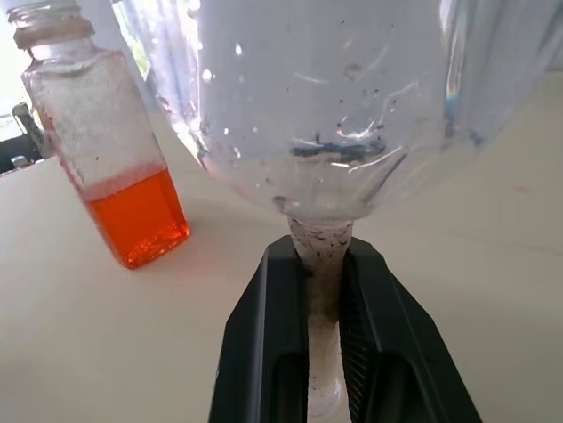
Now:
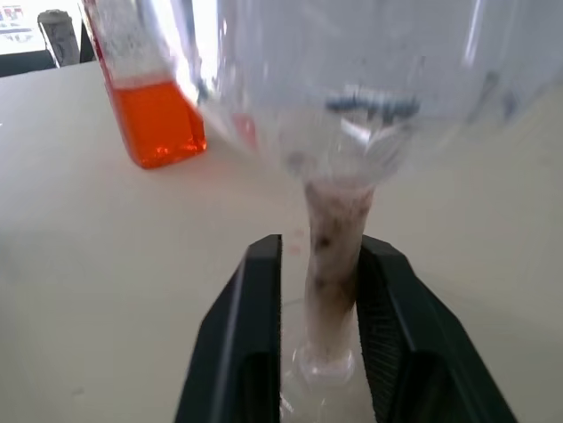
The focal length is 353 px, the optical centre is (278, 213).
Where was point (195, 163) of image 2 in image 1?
[180, 252]
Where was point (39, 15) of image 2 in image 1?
[14, 108]
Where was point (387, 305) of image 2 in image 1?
on the gripper
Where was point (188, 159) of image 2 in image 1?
[173, 249]
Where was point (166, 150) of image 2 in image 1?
[150, 244]
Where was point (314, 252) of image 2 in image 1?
on the gripper
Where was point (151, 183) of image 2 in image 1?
[140, 283]
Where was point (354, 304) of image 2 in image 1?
on the gripper
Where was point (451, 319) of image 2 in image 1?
on the gripper
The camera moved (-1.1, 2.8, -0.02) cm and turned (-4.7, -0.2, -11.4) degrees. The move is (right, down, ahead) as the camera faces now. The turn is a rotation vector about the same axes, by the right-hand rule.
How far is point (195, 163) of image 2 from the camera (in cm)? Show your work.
In image 1: (180, 252)
Lens distortion: small
Corrected for the turn = (180, 252) rotated by (4.7, 0.2, 11.4) degrees = (179, 203)
Parallax in y = 203 − 163 = 40 px
Pixels from centre = 203 − 213 = -10 px
Depth = (focal length × move down − pixels from centre × move ahead) ÷ parallax = (353 × 2.8 − (-10) × (-0.02)) ÷ 40 = (988.4 − 0.2) ÷ 40 = 988.2 ÷ 40 = 24.7 cm
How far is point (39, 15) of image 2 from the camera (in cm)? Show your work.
In image 1: (14, 108)
Lens distortion: small
Corrected for the turn = (14, 108) rotated by (4.7, 0.2, 11.4) degrees = (36, 24)
Parallax in y = 24 − 15 = 9 px, too small to triangulate
Estimated depth ≈ 99.2 cm
